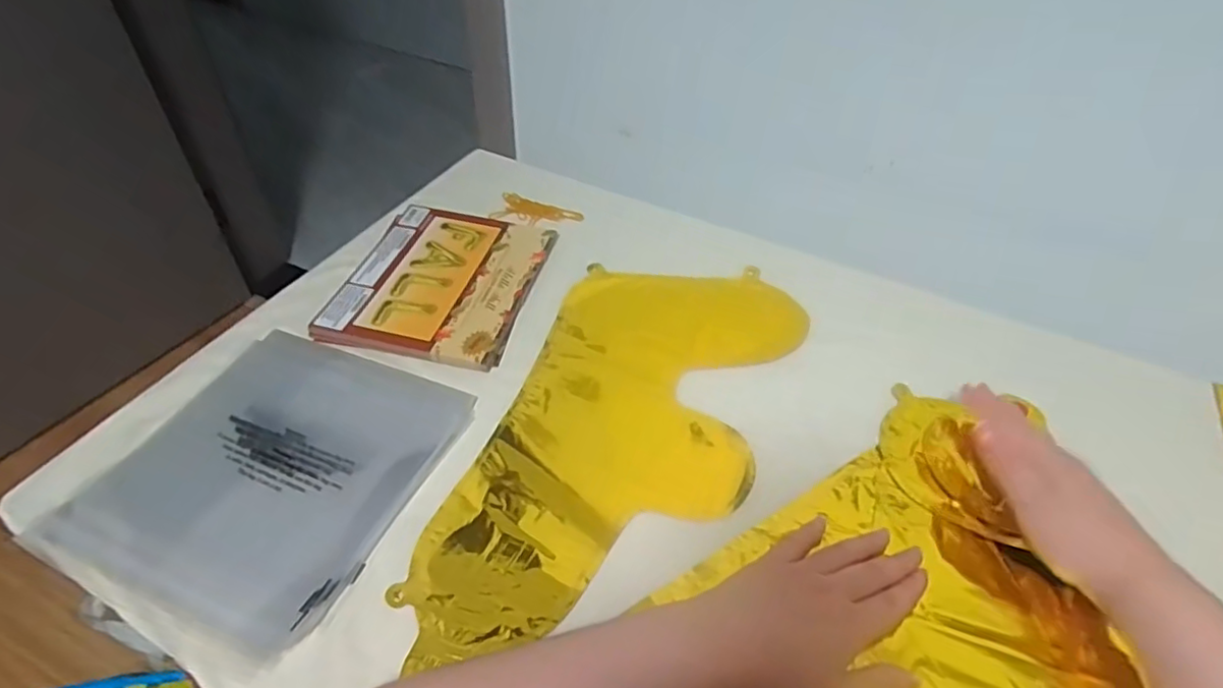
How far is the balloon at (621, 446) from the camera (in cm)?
50.6
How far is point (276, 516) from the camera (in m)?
0.47
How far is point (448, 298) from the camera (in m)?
0.62
